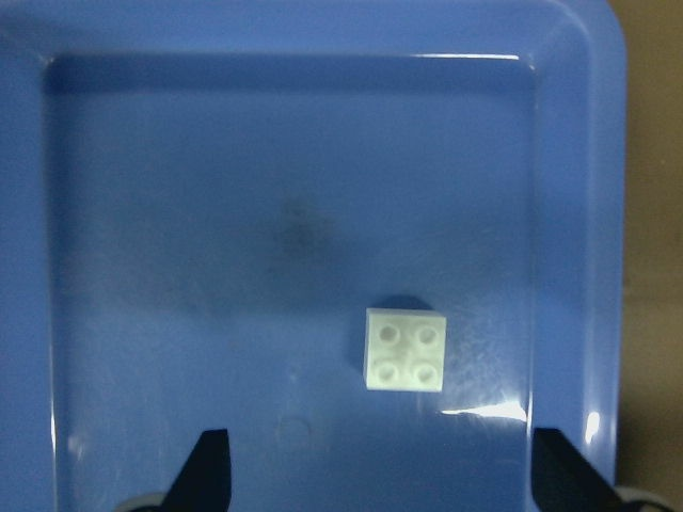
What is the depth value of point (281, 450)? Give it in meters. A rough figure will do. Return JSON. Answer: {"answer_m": 0.26}
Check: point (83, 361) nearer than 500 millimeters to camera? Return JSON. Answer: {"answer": true}
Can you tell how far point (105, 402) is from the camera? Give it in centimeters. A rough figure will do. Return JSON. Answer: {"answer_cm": 25}
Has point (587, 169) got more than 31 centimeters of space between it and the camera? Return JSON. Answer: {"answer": false}
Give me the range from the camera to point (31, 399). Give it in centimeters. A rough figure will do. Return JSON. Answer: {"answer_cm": 22}
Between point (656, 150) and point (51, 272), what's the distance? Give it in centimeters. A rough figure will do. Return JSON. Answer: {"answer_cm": 31}
